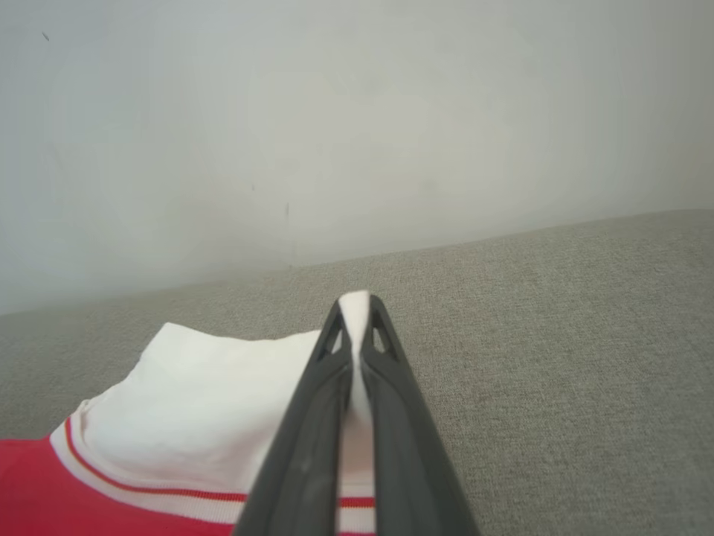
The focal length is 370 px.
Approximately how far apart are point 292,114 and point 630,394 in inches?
13.56

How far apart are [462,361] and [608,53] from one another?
0.29m

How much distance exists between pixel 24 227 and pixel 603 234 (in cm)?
68.4

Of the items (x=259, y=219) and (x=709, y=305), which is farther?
(x=259, y=219)

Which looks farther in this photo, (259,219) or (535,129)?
(259,219)

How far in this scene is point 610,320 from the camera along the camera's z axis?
0.658ft

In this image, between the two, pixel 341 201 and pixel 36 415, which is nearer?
pixel 36 415

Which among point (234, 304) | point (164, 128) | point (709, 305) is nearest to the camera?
point (709, 305)

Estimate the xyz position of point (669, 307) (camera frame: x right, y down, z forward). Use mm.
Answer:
(180, 23, 201)

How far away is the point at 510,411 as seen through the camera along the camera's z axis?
0.17 m

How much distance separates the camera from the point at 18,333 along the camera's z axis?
0.28 meters

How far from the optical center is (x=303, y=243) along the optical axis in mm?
458

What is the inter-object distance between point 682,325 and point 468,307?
0.12 metres

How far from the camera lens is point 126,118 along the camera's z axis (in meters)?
0.38

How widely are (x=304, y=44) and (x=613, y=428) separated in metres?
0.35

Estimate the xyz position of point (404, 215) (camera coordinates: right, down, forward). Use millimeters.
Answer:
(55, -60, 415)

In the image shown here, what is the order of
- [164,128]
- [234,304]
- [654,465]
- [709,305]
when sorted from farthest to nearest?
1. [164,128]
2. [234,304]
3. [709,305]
4. [654,465]

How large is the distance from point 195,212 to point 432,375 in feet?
1.21

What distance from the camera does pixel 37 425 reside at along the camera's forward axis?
0.21 m

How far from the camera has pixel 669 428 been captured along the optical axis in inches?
5.90

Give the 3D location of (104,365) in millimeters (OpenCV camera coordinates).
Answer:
(-165, 64, 241)

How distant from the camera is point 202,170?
411mm

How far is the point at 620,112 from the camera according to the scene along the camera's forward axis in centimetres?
31.7
